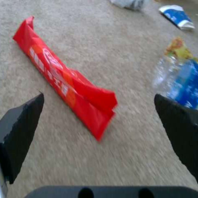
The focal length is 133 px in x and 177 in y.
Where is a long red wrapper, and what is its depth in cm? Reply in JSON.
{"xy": [65, 82], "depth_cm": 19.6}
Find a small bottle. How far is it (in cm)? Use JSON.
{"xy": [189, 82], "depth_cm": 22.9}
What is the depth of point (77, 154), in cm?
17.4
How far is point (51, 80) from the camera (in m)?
0.214
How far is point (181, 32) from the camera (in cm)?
48.6
